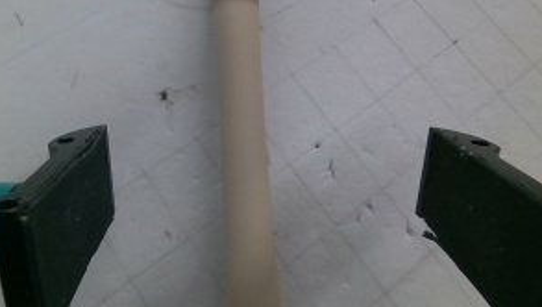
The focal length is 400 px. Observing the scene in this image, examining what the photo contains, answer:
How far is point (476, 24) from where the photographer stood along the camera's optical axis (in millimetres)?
156

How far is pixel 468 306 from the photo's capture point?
131 millimetres

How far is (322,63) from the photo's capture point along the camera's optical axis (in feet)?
0.46

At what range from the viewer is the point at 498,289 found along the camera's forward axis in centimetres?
8.0

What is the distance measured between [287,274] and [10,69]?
0.359ft

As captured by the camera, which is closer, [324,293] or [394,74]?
[324,293]

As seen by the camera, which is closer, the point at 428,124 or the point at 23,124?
the point at 23,124

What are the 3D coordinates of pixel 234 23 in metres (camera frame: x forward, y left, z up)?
(0.138, 0.013, 0.046)

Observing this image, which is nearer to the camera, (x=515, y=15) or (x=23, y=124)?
(x=23, y=124)

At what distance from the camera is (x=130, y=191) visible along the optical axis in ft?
0.39

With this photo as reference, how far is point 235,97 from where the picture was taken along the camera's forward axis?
132 mm

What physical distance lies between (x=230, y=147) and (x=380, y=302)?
0.212 feet

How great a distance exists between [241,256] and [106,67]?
0.07 metres

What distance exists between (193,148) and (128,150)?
0.02 meters

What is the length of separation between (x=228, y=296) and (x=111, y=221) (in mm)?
40

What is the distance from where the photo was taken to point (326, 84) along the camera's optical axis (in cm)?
13.9

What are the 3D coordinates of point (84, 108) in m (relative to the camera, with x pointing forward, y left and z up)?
(0.122, 0.060, 0.014)

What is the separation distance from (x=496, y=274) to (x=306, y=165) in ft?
0.20

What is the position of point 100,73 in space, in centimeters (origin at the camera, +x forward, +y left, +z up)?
(12.6, 5.6, 2.6)

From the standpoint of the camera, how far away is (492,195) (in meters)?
0.08

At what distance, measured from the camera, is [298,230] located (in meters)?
0.13
